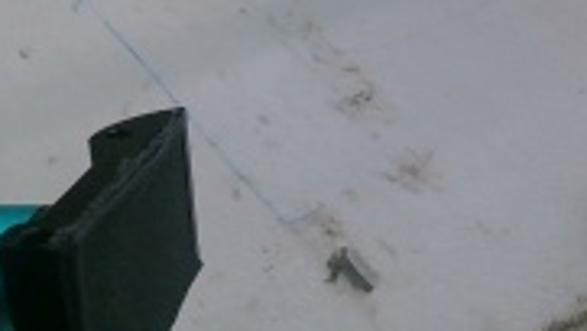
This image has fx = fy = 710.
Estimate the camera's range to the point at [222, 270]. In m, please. 0.201 m.
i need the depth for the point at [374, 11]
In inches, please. 11.3 in.
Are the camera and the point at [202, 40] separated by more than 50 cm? No.
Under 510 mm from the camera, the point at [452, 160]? Yes.
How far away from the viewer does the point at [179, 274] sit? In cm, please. 10.0 cm.
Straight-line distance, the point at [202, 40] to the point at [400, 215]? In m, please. 0.111 m.
